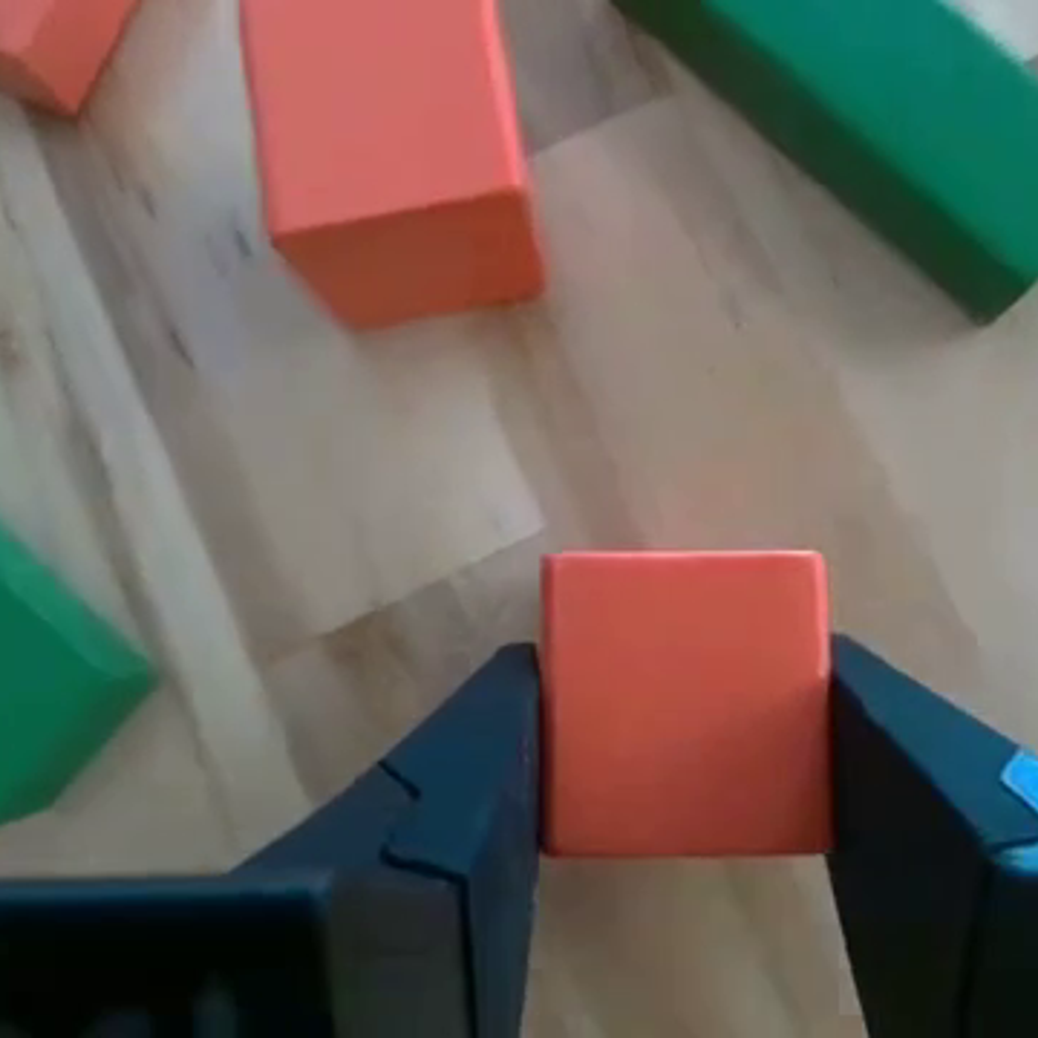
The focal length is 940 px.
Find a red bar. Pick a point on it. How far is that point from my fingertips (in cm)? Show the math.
Where the fingertips would meet: pixel (674, 680), depth ≈ 10.9 cm
Red bar: pixel (384, 151), depth ≈ 10.6 cm
Forward = object depth - fingertip depth = 10.6 - 10.9 = -0.3 cm
Right of the fingertips ≈ -3.3 cm
Down from the fingertips ≈ -6.0 cm
Total distance = √(forward² + right² + down²) = √((-0.3)² + (-3.3)² + (-6.0)²) = 6.9 cm
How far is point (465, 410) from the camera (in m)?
0.13
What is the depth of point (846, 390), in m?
0.13
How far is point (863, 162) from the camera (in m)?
0.13
